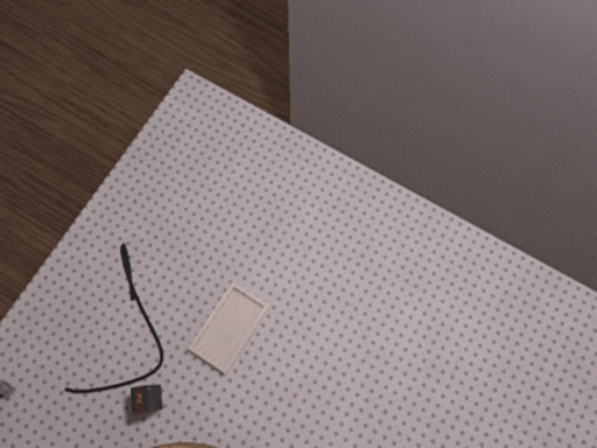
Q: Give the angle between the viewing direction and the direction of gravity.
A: approximately 16°
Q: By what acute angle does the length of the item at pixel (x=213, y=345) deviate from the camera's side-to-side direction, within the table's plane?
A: approximately 58°
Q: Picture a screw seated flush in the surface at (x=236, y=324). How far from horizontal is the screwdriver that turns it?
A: approximately 90°
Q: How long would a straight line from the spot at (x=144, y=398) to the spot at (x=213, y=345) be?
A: approximately 4 inches
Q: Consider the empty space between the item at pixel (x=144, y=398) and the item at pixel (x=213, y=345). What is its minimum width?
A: approximately 2 inches
